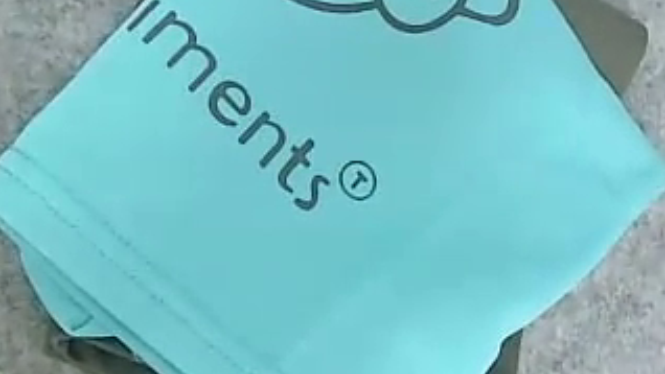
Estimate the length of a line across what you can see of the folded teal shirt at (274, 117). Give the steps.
Real size: about 13.8 cm
Edge pixels: (145, 0), (511, 331)
Size in the image = sqrt((511 - 145)^2 + (331 - 0)^2) = 493 px
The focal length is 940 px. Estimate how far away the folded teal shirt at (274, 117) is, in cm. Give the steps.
Depth = focal length * real size / size in the image = 940 * 13.8 / 493 = 26.3 cm
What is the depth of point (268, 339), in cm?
25.1
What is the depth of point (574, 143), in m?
0.290
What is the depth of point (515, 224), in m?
0.281
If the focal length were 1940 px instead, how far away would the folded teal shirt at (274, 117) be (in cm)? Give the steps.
Depth = focal length * real size / size in the image = 1940 * 13.8 / 493 = 54.3 cm
